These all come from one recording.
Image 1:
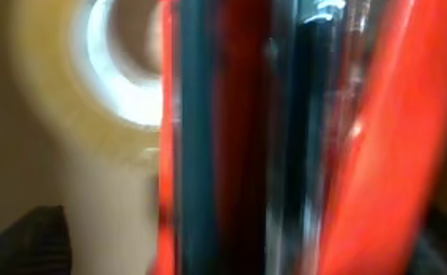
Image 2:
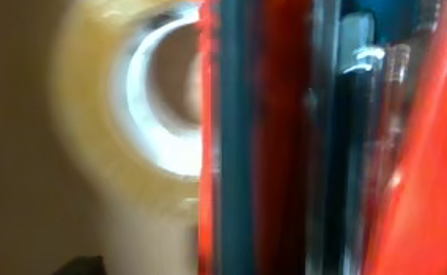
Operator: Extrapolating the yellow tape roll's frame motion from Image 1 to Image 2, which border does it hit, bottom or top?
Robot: Bottom
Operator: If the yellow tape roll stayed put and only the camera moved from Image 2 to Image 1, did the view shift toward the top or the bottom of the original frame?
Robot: The bottom
